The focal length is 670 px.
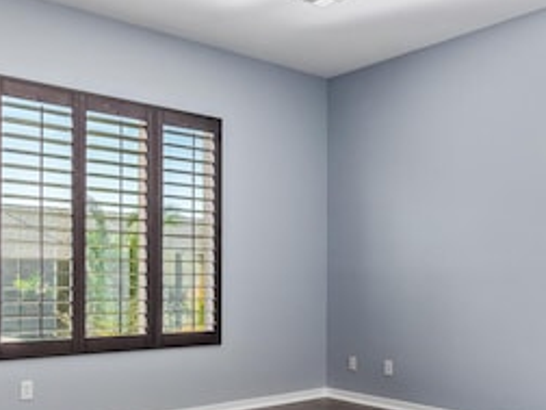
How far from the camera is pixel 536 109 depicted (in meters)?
4.72

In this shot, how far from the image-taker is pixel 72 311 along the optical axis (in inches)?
178

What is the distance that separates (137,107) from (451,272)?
267 centimetres

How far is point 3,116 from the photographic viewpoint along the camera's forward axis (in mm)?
4329

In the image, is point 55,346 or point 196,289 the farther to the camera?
point 196,289

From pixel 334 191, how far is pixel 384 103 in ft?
2.96

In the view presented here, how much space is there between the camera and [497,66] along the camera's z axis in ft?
16.4

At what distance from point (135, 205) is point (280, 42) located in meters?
1.72

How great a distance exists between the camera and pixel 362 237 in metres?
5.82

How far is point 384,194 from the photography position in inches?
224

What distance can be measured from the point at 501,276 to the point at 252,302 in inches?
78.7

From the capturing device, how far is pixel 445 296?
5.14 meters

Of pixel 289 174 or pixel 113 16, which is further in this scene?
pixel 289 174

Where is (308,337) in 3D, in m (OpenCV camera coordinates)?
(0.33, 1.21, 5.94)

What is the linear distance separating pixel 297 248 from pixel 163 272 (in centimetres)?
138

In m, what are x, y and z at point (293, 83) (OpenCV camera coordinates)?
(0.18, -1.05, 6.07)

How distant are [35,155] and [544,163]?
3431 millimetres

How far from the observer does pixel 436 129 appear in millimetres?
5354

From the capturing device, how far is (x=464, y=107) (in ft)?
17.0

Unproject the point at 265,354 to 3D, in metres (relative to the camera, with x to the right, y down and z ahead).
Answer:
(-0.06, 1.29, 5.60)
